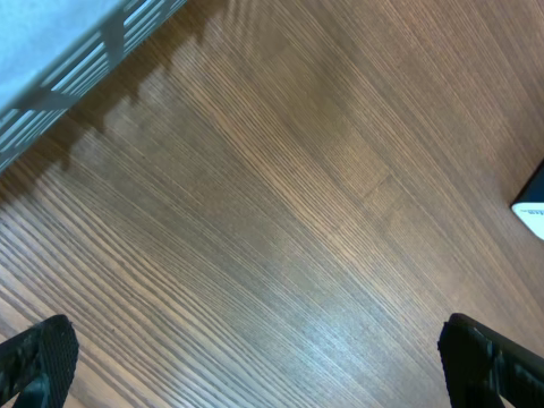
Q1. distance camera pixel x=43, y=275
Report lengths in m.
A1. 0.293 meters from the camera.

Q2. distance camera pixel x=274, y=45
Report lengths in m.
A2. 0.323 meters from the camera.

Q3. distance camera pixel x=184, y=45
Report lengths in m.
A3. 0.300 meters from the camera.

